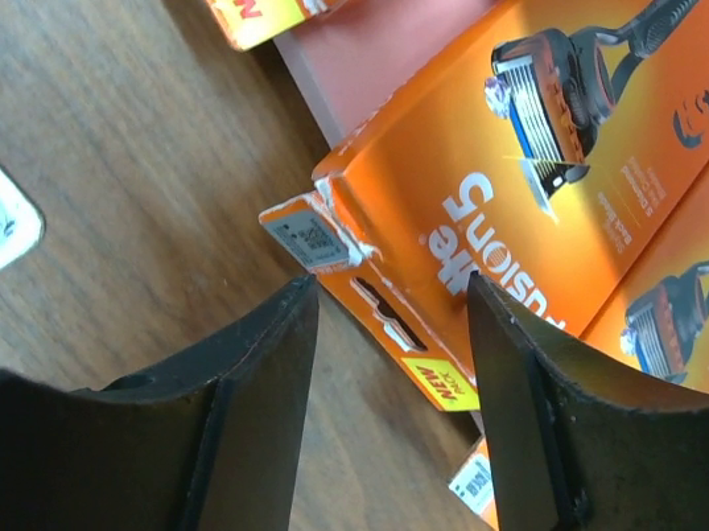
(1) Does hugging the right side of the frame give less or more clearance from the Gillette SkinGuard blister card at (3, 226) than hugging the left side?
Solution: More.
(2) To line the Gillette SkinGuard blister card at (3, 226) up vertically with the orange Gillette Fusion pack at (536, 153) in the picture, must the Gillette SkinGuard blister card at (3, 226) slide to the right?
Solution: Yes.
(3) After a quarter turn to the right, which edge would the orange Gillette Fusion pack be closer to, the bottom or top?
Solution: Bottom.
